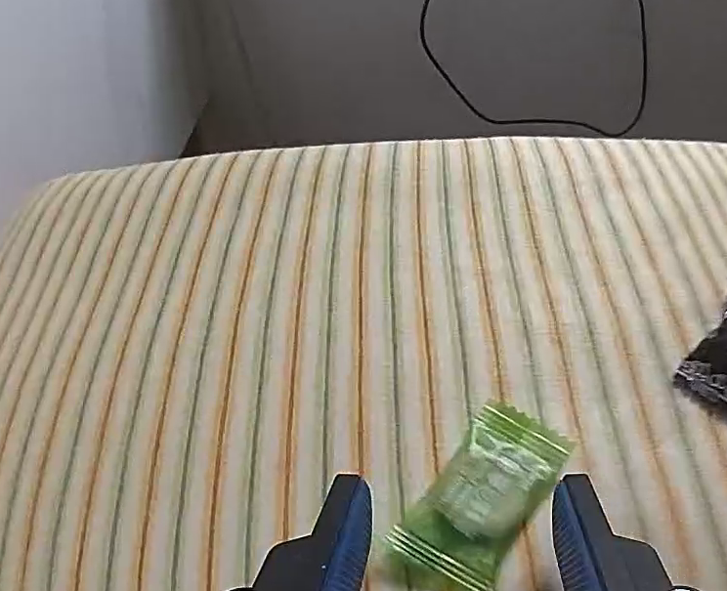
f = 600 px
The estimated depth of the green candy at (480, 504) from the camera is 12.9 cm.
The distance from the camera to the spot at (217, 359) is 16.7 cm.
Checking the spot at (482, 170) against the spot at (429, 29), the one with less depth is the spot at (482, 170).
The distance from the camera to the spot at (612, 289) minus the distance to the spot at (599, 542) comes out to 8.5 cm.
The image puts the spot at (633, 249) at a depth of 18.3 cm.
From the viewpoint of this photo, the spot at (712, 515) is 12.0 cm away.
The distance from the spot at (217, 359) to the green candy at (480, 504) is 8.3 cm.
